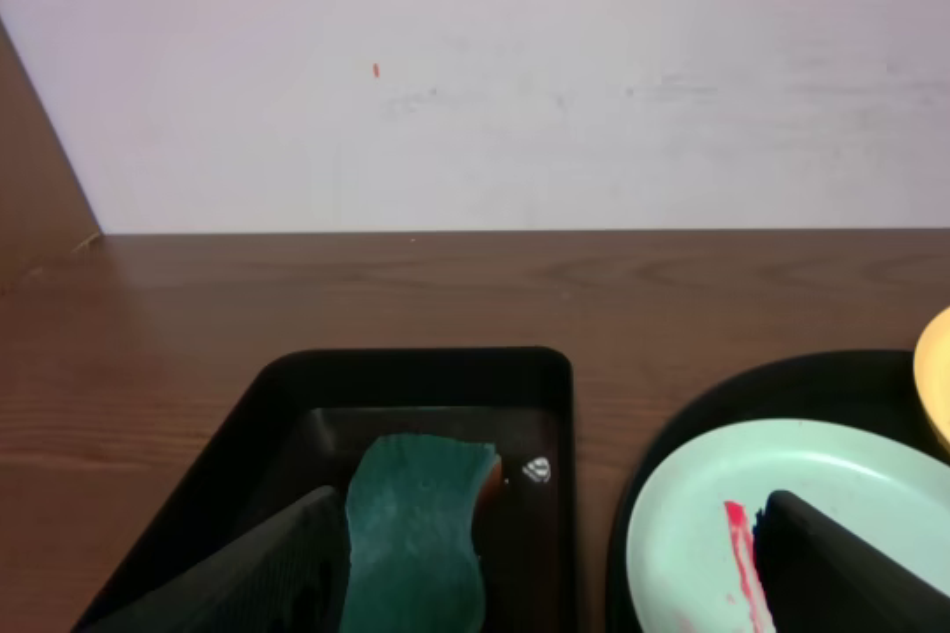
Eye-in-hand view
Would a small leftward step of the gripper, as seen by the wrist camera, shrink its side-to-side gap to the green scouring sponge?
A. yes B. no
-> A
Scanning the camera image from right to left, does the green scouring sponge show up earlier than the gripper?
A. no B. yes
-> A
